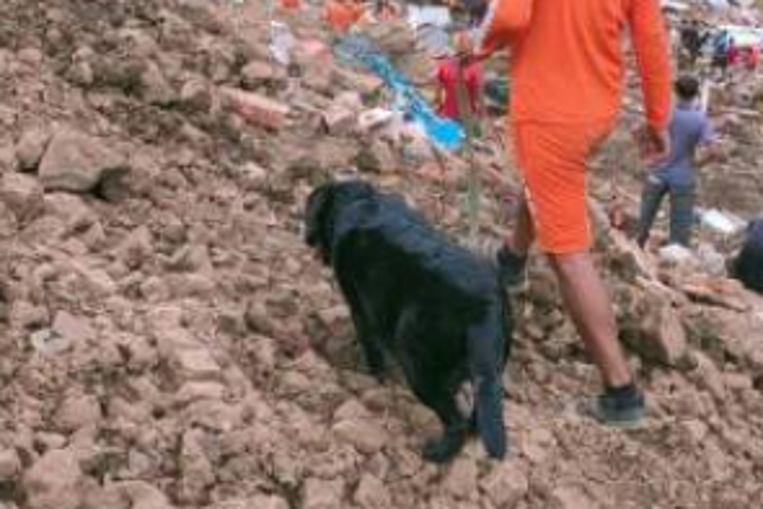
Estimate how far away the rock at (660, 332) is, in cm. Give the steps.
Edge pixels: (656, 298), (656, 366)
Real span ≈ 18.0 cm
Span in pixels = 366 − 298 = 68 px
Focal length ≈ 1270 px
Depth = focal length × real span / span in pixels = 1270 × 18.0 / 68 = 336.2 cm
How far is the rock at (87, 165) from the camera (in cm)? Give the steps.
Edge pixels: (36, 162), (128, 162)
Real span ≈ 23.1 cm
Span in pixels = 128 − 36 = 92 px
Depth = focal length × real span / span in pixels = 1270 × 23.1 / 92 = 318.9 cm
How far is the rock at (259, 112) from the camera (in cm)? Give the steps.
Edge pixels: (220, 96), (289, 121)
Real span ≈ 23.2 cm
Span in pixels = √((289 − 220)² + (121 − 96)²) = 73 px
Depth = focal length × real span / span in pixels = 1270 × 23.2 / 73 = 403.6 cm
